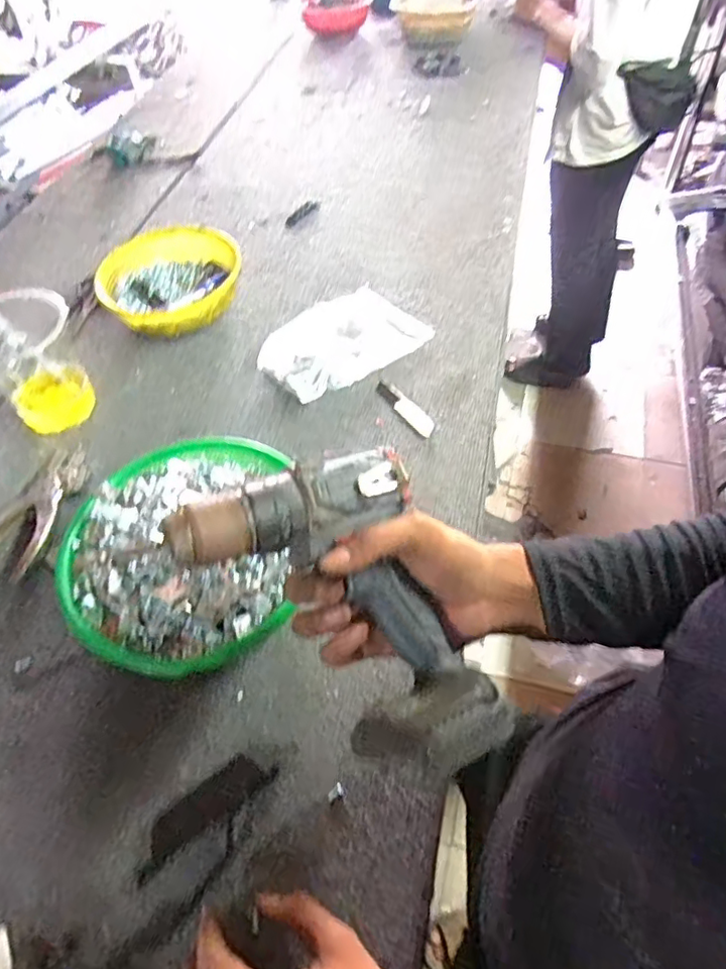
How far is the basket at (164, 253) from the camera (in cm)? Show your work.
Opposite edges: (93, 277), (239, 277)
Physical span across the view ≈ 19.8 cm
Apparent span = 239 − 93 = 146 px
Focal length ≈ 600 px
Distance from the camera = focal length × physical span / apparent span = 600 × 19.8 / 146 = 81.4 cm
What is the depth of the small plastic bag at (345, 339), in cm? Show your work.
Opposite edges: (271, 379), (403, 310)
Physical span across the view ≈ 19.5 cm
Apparent span = √((403 − 271)² + (379 − 310)²) = 149 px
Distance from the camera = focal length × physical span / apparent span = 600 × 19.5 / 149 = 78.5 cm
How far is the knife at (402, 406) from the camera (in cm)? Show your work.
Opposite edges: (378, 383), (432, 434)
Physical span across the view ≈ 9.1 cm
Apparent span = √((432 − 378)² + (434 − 383)²) = 74 px
Distance from the camera = focal length × physical span / apparent span = 600 × 9.1 / 74 = 73.8 cm
